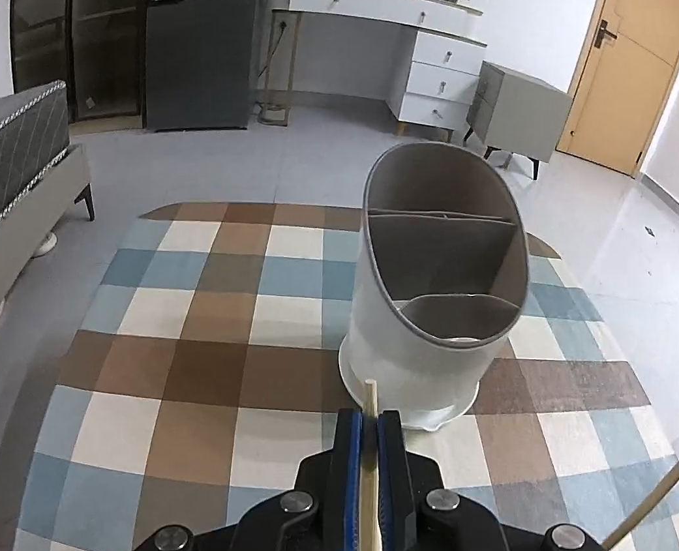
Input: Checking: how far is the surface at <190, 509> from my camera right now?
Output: About 214 millimetres
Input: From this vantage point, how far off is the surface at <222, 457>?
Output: About 248 millimetres
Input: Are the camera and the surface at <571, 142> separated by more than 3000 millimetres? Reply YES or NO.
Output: NO
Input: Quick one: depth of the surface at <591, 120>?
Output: About 2220 millimetres
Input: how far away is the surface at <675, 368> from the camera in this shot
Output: About 864 millimetres
